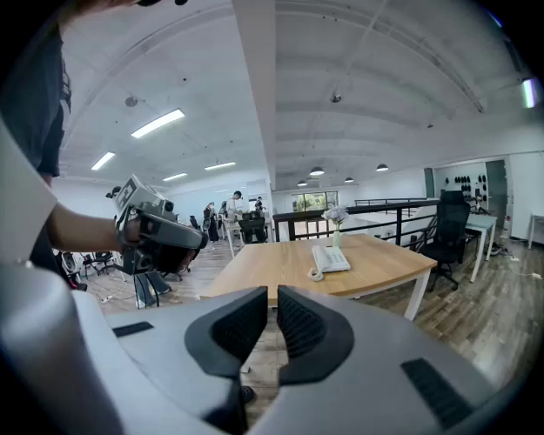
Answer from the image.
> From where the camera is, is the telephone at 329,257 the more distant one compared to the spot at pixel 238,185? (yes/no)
No.
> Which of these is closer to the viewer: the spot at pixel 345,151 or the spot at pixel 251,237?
spot at pixel 251,237
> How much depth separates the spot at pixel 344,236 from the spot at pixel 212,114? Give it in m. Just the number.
1.54
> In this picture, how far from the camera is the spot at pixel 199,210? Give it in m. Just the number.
5.31
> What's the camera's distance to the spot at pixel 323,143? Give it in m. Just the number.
4.52
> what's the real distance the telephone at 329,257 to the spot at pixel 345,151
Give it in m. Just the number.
6.19
